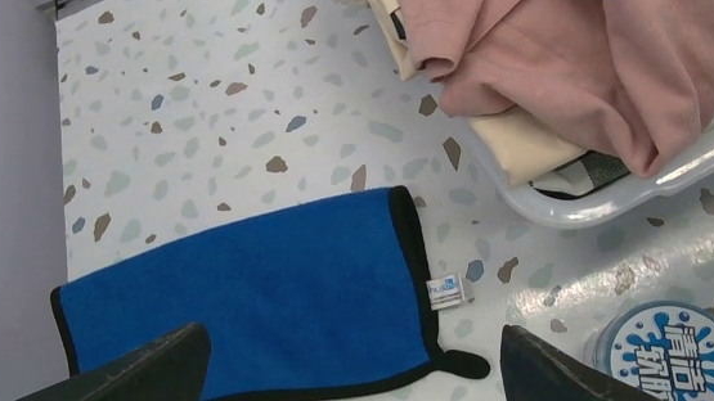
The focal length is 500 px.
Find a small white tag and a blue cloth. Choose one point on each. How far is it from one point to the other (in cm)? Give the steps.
Small white tag: at (444, 291), depth ≈ 34.2 cm
Blue cloth: at (304, 292), depth ≈ 36.9 cm
Gap in the image plane ≈ 10.0 cm
Depth gap = 36.9 - 34.2 = 2.7 cm
Straight-line distance = sqrt(gap in the image plane^2 + depth gap^2) = sqrt(10.0^2 + 2.7^2) = 10.4 cm
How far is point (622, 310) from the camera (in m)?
0.320
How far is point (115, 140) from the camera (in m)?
0.461
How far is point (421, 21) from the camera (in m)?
0.229
